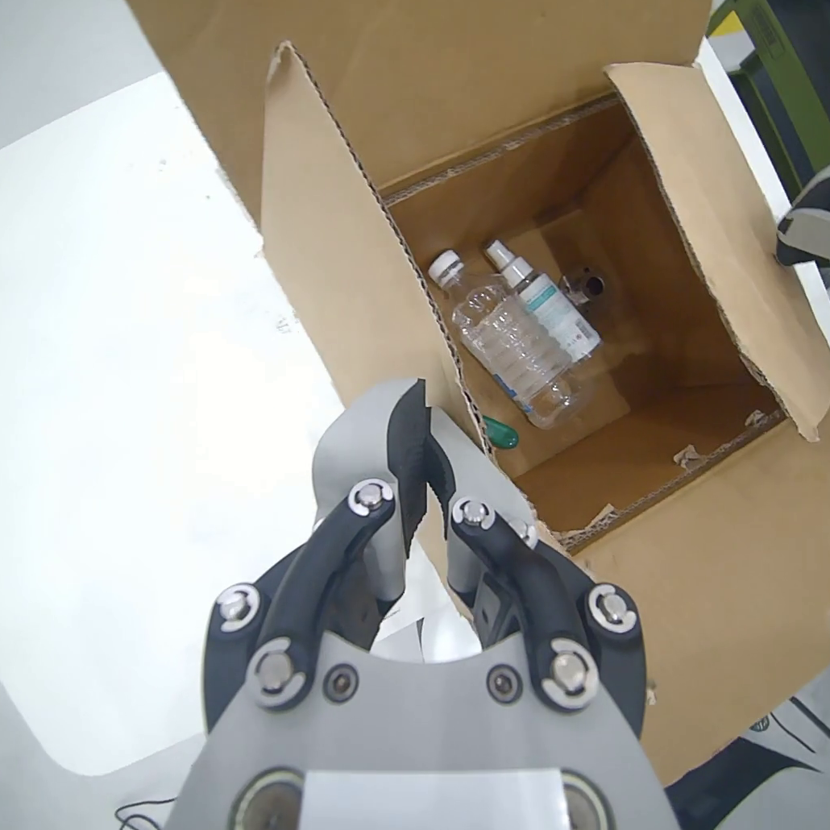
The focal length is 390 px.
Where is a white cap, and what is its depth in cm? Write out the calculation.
Location: (514, 267)
Endpoints: (491, 241), (522, 279)
Apparent size = √((522 − 491)² + (279 − 241)²) = 49 px
True size ≈ 4.6 cm
Distance = focal length × true size / apparent size = 390 × 4.6 / 49 = 36.6 cm
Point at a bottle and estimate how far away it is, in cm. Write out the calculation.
Location: (492, 324)
Endpoints: (436, 257), (570, 413)
Apparent size = √((570 − 436)² + (413 − 257)²) = 206 px
True size ≈ 18.4 cm
Distance = focal length × true size / apparent size = 390 × 18.4 / 206 = 34.8 cm
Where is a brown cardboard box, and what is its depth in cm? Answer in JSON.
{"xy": [478, 108], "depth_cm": 20.4}
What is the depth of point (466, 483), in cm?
10.0
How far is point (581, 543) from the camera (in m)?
0.230
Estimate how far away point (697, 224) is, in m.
0.200
